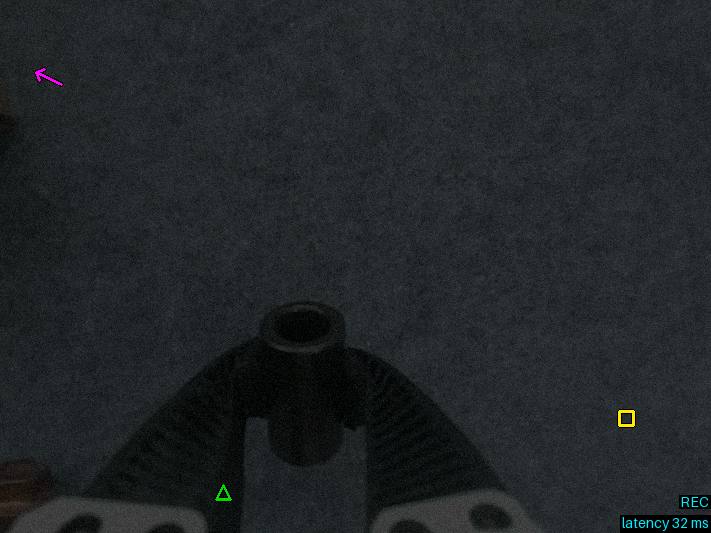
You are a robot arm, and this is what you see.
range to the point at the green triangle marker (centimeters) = 8.3
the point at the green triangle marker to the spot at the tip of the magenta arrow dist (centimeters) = 14.0
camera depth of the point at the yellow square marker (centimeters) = 13.4
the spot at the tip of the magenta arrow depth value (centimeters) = 15.1
